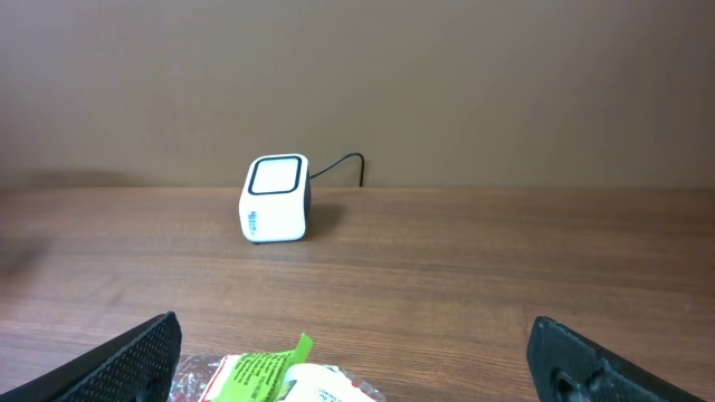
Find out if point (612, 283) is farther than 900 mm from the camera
no
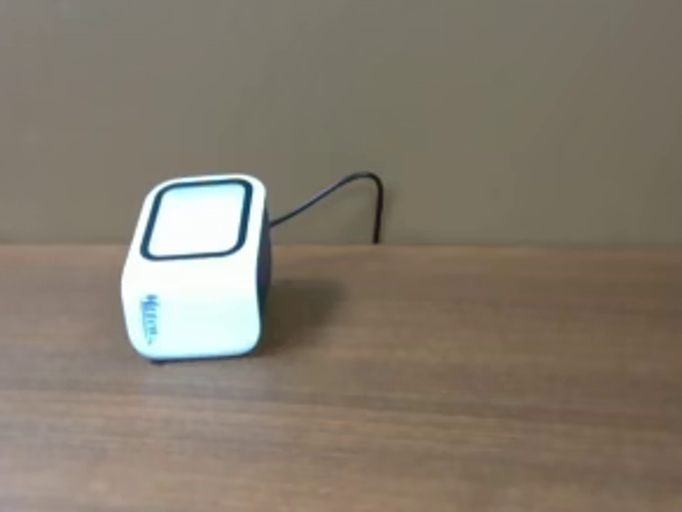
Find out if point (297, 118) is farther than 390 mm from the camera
yes
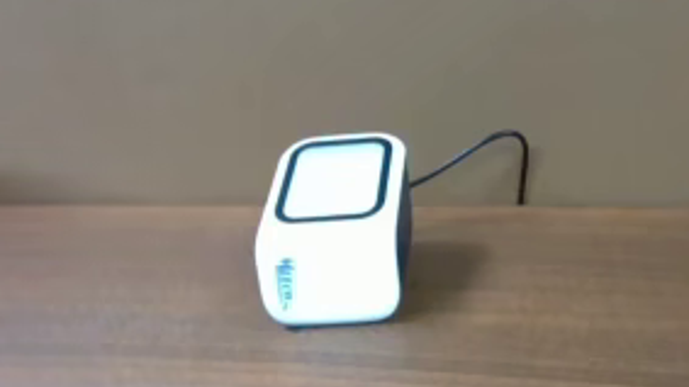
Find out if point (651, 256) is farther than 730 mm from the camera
no
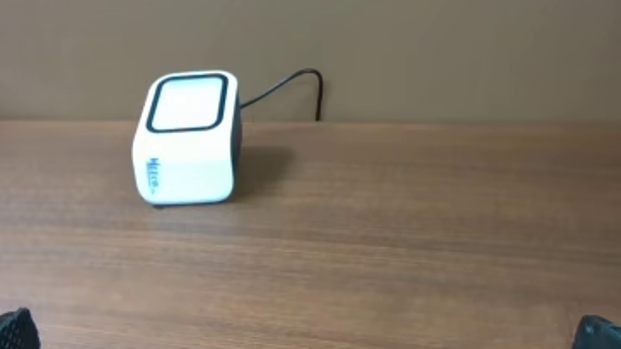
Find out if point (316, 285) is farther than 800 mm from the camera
no
